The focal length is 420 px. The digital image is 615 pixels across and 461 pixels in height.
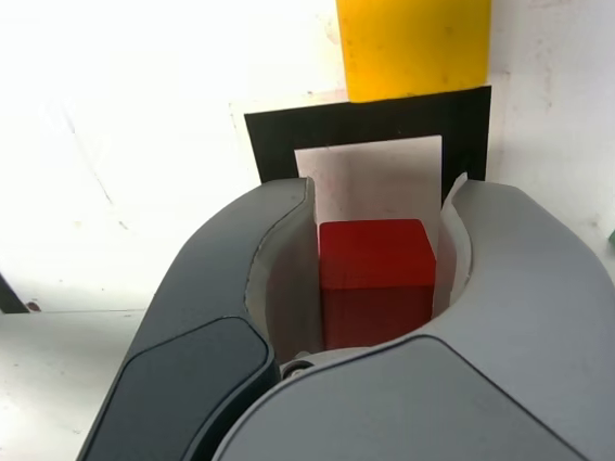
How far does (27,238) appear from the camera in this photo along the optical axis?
0.230 meters

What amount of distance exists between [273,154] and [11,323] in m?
0.221

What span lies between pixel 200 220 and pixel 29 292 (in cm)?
13.1

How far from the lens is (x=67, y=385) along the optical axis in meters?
0.312

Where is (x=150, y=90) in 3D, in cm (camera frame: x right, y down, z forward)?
(-6.5, -5.8, 17.3)

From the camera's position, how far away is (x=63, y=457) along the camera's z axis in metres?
0.384

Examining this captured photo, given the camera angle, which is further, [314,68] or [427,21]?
[314,68]

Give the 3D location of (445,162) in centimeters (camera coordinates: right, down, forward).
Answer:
(5.8, -2.9, 17.6)

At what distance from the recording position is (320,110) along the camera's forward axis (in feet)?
0.555

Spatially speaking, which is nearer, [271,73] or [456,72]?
[456,72]

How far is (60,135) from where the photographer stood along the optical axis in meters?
0.190

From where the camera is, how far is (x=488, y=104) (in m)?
0.160

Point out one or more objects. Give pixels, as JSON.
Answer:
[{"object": "red cube", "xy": [376, 274]}]

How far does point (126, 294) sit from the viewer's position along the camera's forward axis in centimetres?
24.7

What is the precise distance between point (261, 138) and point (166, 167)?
0.159 feet

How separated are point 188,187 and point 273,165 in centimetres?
4.4

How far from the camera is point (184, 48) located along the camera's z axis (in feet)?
0.529
